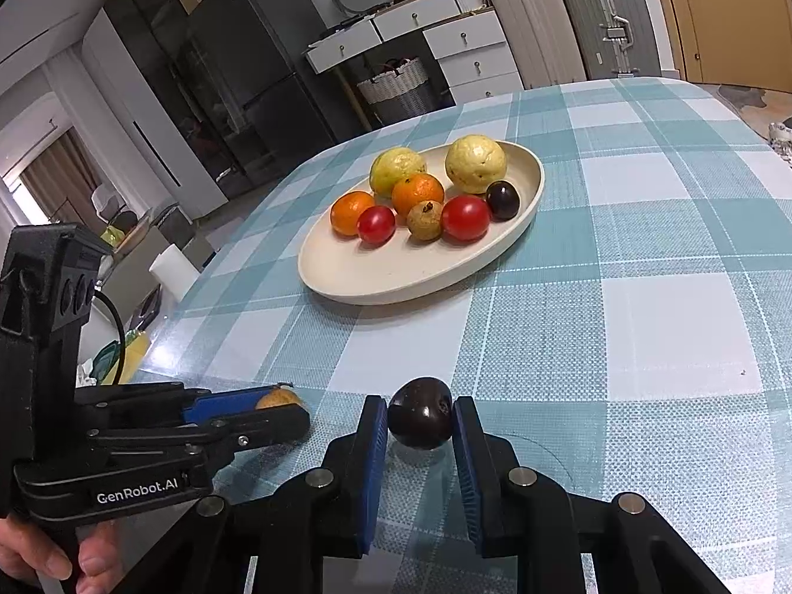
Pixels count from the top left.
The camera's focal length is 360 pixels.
- In Hebrew reading order, which of the red tomato near <464, 219> or the paper roll would be read first? Answer in JSON.
- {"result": "the red tomato"}
- If this image were displayed normally, would the paper roll show up on the right or left half? Answer in JSON.
- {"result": "left"}
- When painting this scene from back to front, would the red tomato near <464, 219> be painted before the paper roll? Answer in JSON.
- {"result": "no"}
- If both were identical tools, which would look larger to this wrist camera, the red tomato near <464, 219> or the paper roll? Answer in JSON.
- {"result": "the red tomato"}
